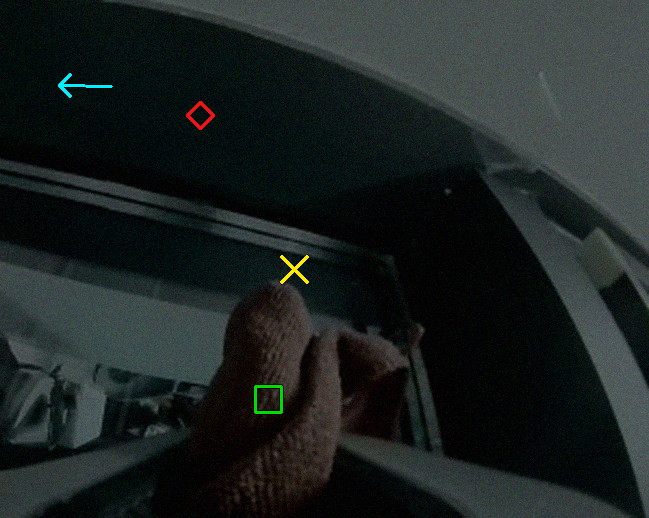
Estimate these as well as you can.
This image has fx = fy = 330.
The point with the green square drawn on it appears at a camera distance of 3 inches.
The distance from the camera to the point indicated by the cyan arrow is 5 inches.
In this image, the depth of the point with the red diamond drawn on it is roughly 6 inches.
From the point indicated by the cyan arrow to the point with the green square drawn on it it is 7 inches.
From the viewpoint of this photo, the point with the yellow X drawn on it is 9 inches away.
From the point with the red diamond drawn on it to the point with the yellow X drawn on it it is 5 inches.
